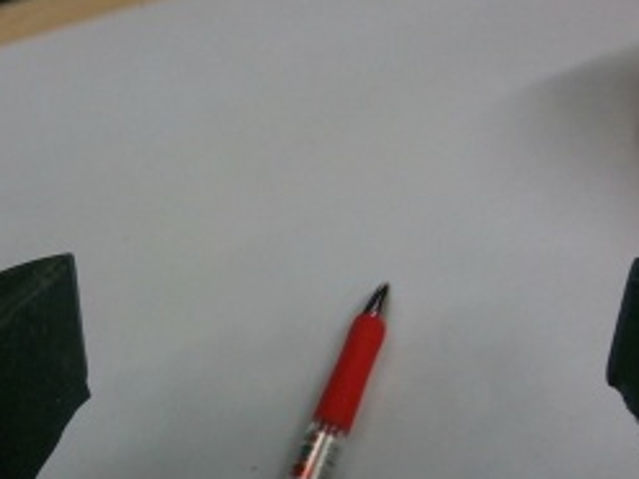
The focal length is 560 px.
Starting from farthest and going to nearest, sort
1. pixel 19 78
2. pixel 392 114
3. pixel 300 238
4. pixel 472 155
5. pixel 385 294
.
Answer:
1. pixel 19 78
2. pixel 392 114
3. pixel 472 155
4. pixel 300 238
5. pixel 385 294

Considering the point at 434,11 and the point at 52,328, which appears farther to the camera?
the point at 434,11

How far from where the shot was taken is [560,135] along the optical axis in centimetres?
25.0

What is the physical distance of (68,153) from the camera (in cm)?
25.7

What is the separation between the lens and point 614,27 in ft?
0.990

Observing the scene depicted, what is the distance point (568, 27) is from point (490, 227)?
152 millimetres

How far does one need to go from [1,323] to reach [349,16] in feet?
0.958

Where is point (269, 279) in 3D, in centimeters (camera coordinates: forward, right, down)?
(20.6, -1.9, 1.5)

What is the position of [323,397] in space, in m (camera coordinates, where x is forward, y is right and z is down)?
(0.166, 0.001, 0.047)

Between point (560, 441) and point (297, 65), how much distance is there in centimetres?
21.3

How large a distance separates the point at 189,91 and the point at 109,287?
0.121 m

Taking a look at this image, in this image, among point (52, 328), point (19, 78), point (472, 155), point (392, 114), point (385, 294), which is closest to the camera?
point (52, 328)

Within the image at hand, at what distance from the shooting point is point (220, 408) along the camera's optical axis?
175 mm

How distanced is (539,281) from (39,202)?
205mm

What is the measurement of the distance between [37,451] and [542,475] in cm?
13.8

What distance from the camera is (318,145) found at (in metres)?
0.252

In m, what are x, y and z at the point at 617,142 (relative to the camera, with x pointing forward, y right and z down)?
(0.245, 0.126, -0.041)

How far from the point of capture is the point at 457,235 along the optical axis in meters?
0.216

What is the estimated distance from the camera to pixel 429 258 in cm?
20.9

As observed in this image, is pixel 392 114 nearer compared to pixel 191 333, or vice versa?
pixel 191 333

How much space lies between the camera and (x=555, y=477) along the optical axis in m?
0.158

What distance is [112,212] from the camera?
232mm

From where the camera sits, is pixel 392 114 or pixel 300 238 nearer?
pixel 300 238
